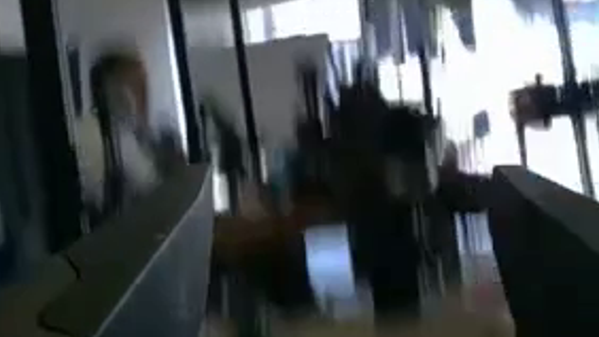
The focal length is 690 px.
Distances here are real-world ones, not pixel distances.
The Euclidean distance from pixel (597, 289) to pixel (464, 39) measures 133.8 inches.
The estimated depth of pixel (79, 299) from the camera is 2.6 inches.
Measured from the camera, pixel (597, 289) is 3.0 inches away.
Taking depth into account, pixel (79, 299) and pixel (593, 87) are 138.9 inches apart.
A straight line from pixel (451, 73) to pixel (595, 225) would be 131.4 inches long.
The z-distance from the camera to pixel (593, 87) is 128.7 inches.
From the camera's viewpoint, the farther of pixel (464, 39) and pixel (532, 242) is pixel (464, 39).
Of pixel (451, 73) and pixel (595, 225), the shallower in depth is pixel (595, 225).
